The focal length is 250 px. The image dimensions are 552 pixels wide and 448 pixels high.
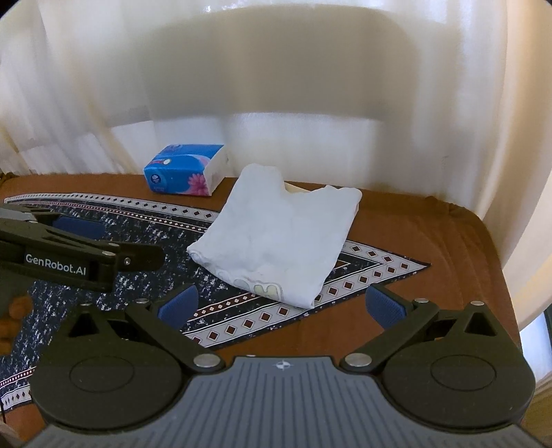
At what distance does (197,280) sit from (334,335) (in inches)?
6.97

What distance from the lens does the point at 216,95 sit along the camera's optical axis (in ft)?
1.225

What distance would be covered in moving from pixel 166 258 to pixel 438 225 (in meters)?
0.408

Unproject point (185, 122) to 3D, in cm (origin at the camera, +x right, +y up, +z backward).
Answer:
(-17.8, 18.8, -42.3)

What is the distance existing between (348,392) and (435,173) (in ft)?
1.445

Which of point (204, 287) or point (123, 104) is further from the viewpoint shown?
point (123, 104)

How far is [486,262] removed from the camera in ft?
0.958

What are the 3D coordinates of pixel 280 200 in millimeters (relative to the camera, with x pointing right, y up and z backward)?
(-3, 36, -381)

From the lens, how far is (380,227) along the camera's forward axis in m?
0.356

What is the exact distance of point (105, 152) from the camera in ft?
1.632

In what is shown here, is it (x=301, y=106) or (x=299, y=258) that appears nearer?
(x=299, y=258)

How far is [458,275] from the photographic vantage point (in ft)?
0.936

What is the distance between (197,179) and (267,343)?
11.04 inches

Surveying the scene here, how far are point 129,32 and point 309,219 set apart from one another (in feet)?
1.467

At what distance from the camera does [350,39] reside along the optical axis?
0.879ft

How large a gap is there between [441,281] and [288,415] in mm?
318

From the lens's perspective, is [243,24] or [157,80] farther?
[157,80]

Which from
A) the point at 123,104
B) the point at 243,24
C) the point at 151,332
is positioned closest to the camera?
the point at 151,332

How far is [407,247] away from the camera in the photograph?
1.068 feet

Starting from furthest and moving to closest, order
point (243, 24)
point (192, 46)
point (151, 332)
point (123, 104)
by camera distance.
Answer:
point (123, 104) > point (192, 46) > point (243, 24) > point (151, 332)

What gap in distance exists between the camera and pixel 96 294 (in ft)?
0.949

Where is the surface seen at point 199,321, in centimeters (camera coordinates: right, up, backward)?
(-9.4, -10.9, -26.7)

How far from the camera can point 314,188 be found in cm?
43.5
